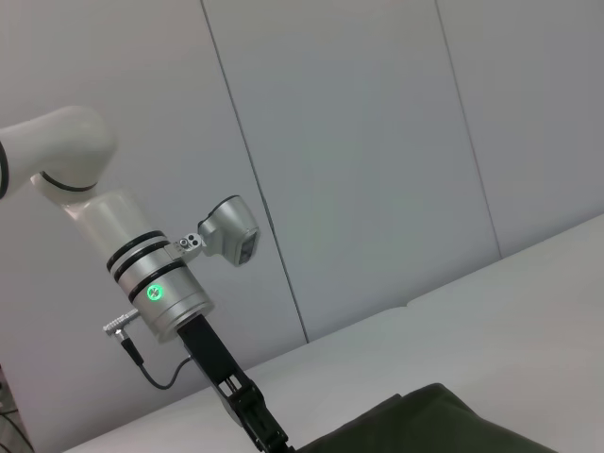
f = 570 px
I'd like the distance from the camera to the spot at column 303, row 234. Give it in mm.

908 mm

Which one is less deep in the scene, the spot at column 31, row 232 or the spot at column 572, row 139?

the spot at column 31, row 232

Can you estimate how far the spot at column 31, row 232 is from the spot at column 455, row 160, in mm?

682 mm

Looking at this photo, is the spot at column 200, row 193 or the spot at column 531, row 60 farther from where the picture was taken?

the spot at column 531, row 60

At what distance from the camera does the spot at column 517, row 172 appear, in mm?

1055 mm

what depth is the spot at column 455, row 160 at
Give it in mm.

1009 mm

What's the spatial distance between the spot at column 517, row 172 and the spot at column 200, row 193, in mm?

583 mm

